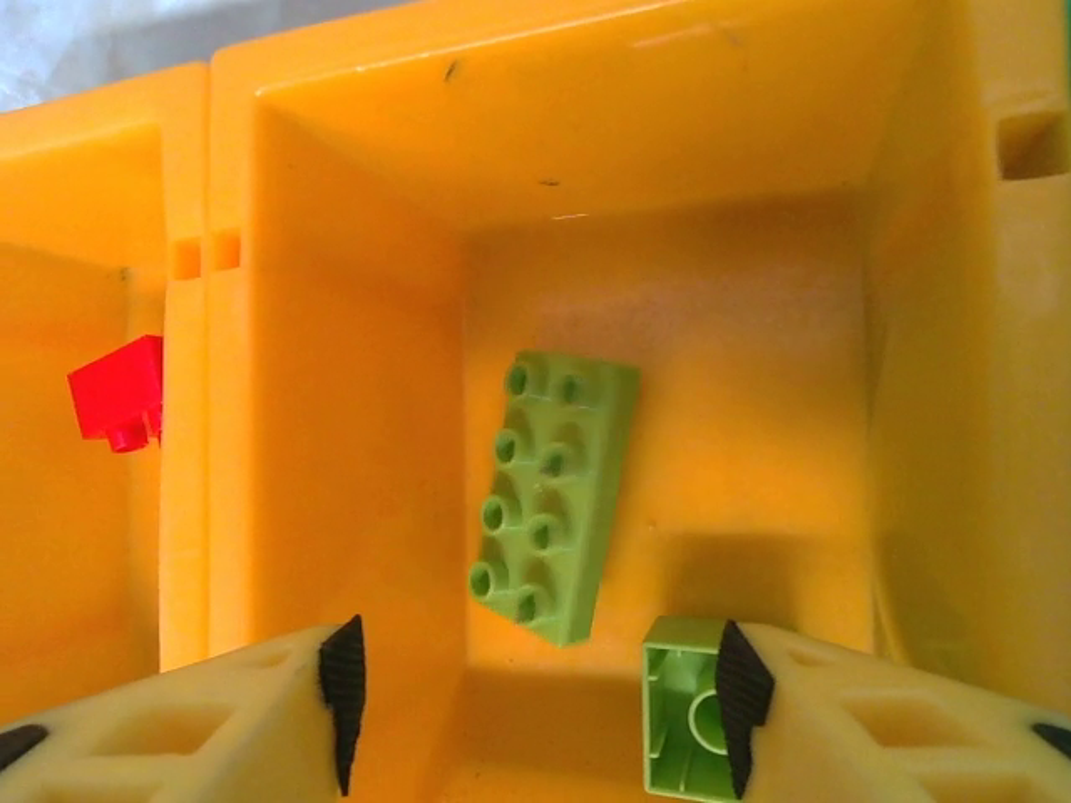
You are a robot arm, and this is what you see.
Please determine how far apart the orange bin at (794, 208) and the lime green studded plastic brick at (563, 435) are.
75 mm
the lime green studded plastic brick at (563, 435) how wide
30 mm
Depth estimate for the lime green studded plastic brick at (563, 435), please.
157 mm
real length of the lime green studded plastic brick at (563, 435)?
63 mm
